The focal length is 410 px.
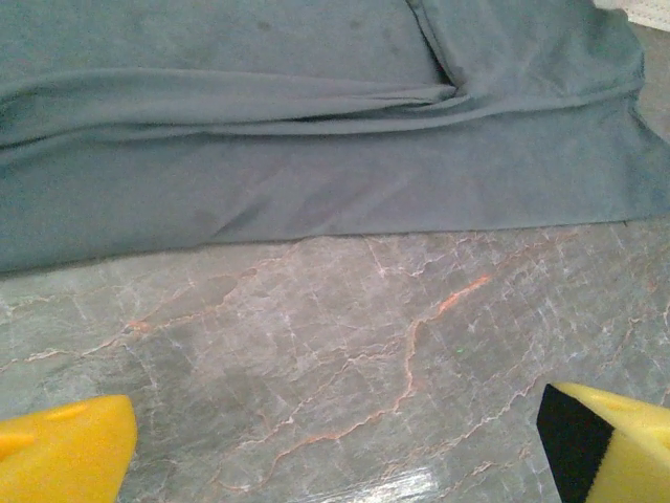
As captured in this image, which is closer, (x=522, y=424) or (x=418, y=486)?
(x=418, y=486)

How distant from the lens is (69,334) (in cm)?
20.2

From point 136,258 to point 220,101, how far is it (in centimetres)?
11.1

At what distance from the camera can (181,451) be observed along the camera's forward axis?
0.685ft

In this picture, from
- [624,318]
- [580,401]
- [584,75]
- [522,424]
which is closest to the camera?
[580,401]

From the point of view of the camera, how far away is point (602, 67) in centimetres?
41.7

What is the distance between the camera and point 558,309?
0.323 meters

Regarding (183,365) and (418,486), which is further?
(418,486)

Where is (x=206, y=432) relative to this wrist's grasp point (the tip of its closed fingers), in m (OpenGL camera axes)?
(-0.066, -0.059, -0.121)

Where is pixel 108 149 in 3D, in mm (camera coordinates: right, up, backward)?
(-123, 57, -228)

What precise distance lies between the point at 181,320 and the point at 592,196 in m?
0.359

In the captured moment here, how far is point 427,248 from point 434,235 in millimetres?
13

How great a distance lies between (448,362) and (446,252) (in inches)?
3.02

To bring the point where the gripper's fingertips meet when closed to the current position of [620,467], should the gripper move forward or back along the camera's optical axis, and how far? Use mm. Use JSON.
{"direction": "back", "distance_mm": 25}

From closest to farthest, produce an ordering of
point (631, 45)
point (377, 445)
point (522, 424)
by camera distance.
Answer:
1. point (377, 445)
2. point (522, 424)
3. point (631, 45)

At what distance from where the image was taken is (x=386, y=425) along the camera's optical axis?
9.88 inches

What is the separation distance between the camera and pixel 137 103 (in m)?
0.239

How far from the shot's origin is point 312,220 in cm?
26.2

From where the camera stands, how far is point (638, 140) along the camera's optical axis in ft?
1.354

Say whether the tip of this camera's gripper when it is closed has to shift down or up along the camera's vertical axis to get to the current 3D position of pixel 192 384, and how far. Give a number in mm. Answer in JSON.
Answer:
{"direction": "down", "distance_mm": 35}

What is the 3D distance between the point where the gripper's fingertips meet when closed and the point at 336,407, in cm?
15.9

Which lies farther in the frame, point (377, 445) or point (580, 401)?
point (377, 445)

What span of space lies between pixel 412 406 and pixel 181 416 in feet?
0.455

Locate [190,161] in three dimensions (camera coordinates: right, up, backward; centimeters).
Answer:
(-8.3, 5.4, -24.3)

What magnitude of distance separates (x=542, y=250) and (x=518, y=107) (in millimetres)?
129

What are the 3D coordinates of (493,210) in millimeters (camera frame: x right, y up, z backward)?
(128, 33, -321)

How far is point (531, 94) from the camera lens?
0.368 meters
